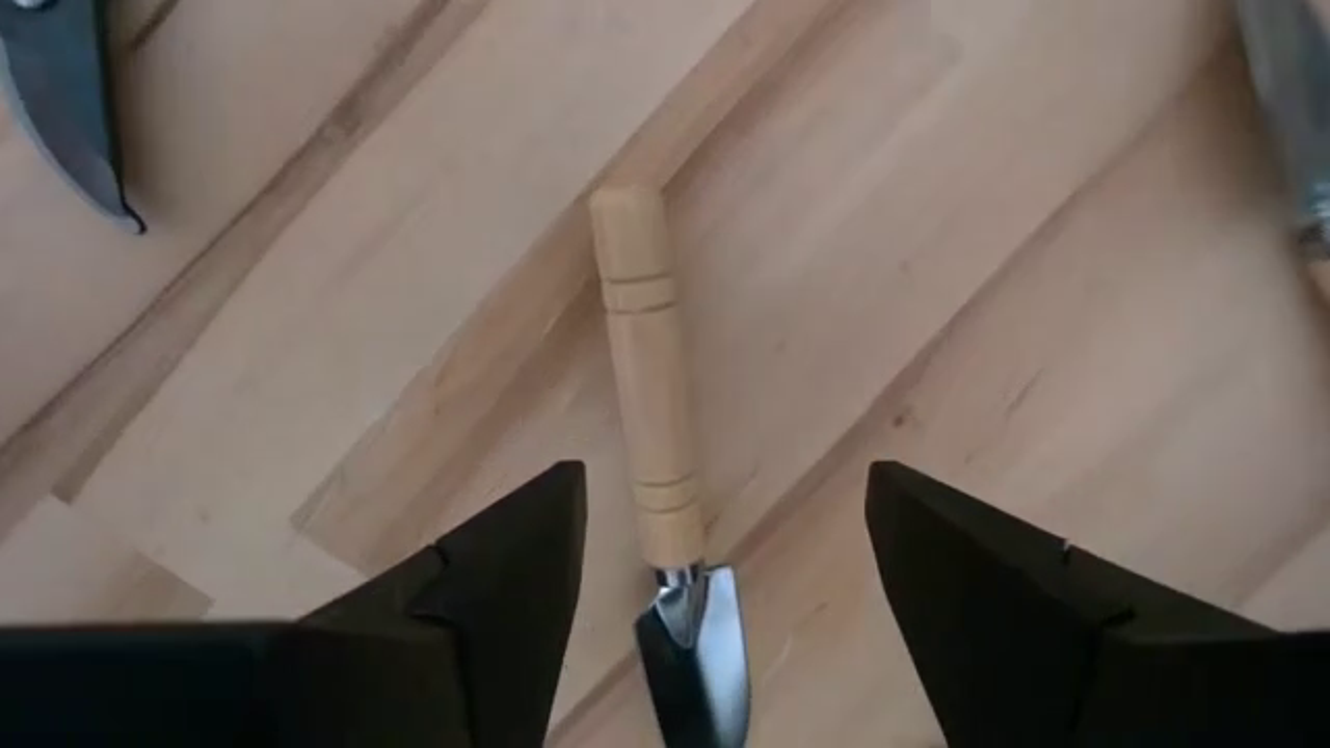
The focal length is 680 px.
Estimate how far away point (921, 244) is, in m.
0.176
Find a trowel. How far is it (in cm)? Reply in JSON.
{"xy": [690, 624], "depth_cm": 17.8}
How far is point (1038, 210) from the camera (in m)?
0.178
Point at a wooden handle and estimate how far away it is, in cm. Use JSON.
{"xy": [634, 260], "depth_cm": 15.1}
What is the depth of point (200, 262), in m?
0.155
